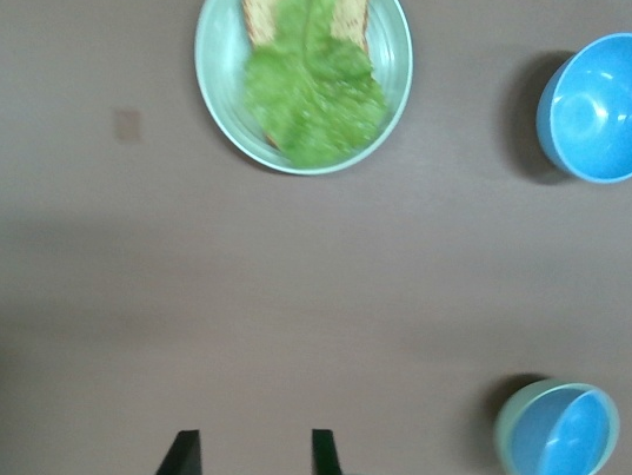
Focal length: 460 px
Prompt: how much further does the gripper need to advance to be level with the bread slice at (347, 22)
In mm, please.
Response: 265 millimetres along the approach axis.

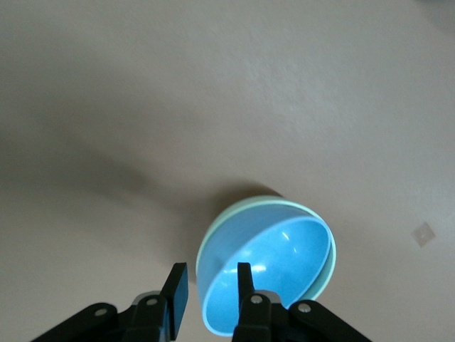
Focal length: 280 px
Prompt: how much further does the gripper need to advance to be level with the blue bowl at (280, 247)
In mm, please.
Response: 111 millimetres along the approach axis.

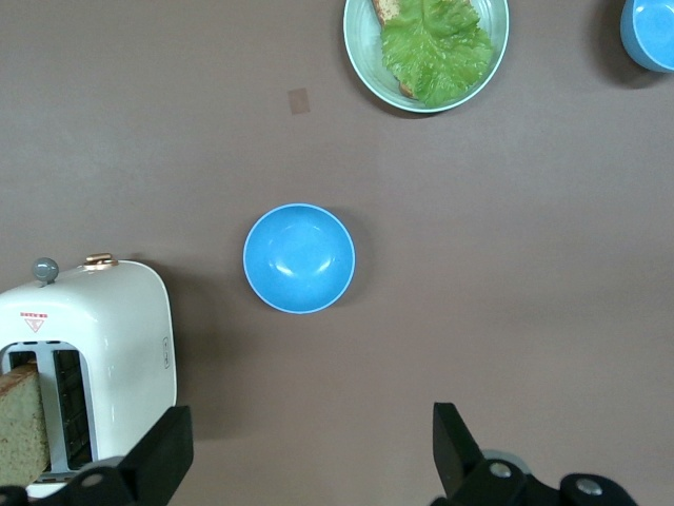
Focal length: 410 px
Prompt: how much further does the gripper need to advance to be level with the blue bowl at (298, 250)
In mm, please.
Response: 374 millimetres along the approach axis.

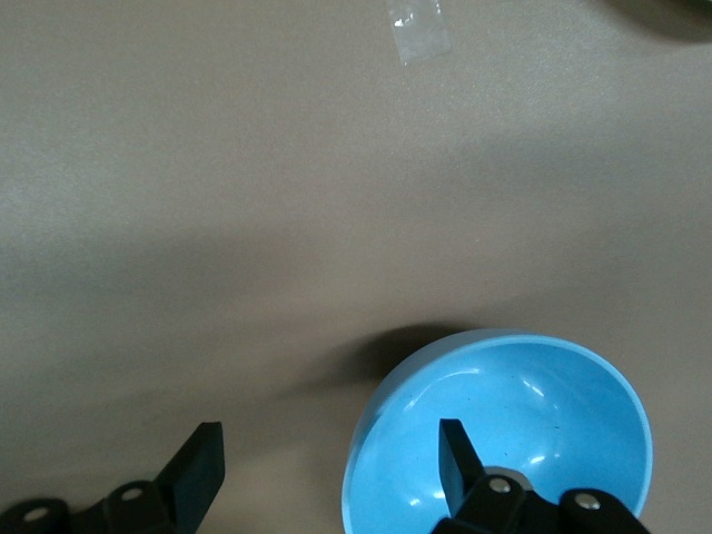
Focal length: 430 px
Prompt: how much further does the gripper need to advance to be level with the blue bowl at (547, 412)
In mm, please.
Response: 49 millimetres along the approach axis.

